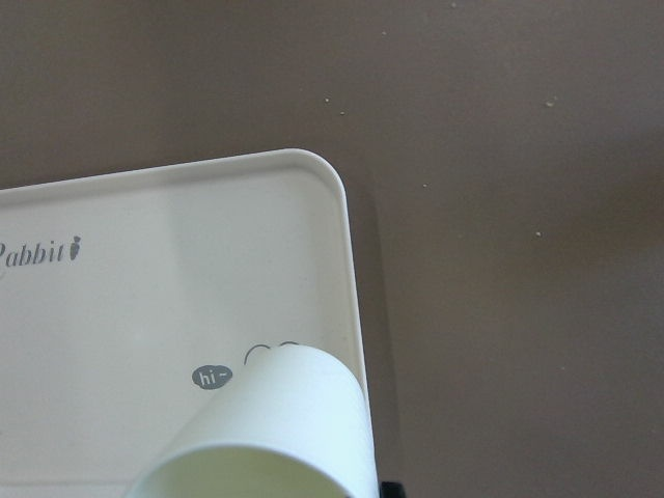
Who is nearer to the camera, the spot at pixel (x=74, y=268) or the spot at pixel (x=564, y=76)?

the spot at pixel (x=564, y=76)

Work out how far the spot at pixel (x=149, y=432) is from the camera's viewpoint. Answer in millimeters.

327 mm

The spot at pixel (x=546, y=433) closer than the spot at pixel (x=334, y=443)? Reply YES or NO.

NO

